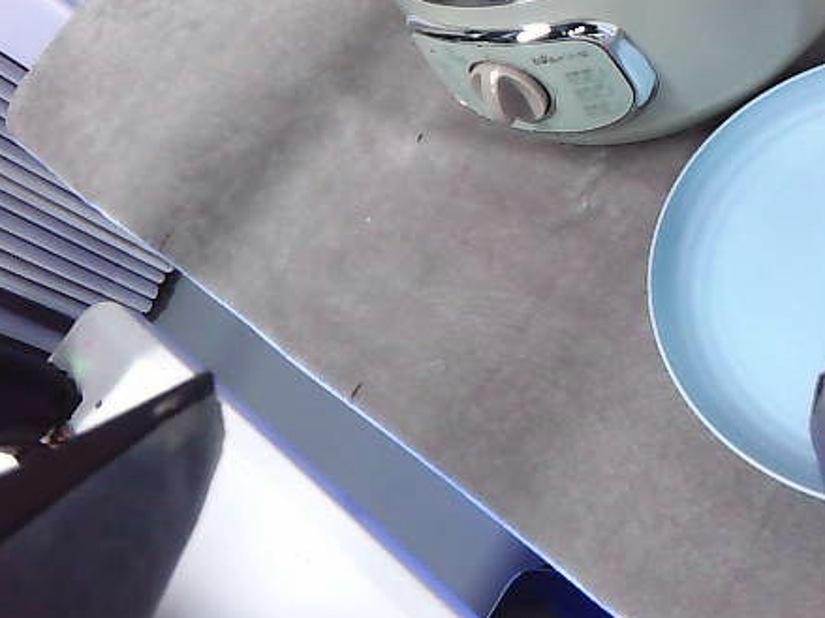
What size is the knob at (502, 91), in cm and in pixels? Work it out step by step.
Physical size ≈ 3.9 cm
Endpoints: (471, 78), (548, 112)
Size in pixels = √((548 - 471)² + (112 - 78)²) = 84 px
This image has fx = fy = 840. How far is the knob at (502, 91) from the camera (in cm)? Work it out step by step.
Depth = focal length × physical size / size in pixels = 840 × 3.9 / 84 = 39.0 cm
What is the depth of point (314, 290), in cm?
51.1
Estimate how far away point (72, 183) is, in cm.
68.1
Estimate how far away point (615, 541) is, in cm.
36.7
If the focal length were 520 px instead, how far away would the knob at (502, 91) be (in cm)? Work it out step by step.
Depth = focal length × physical size / size in pixels = 520 × 3.9 / 84 = 24.1 cm
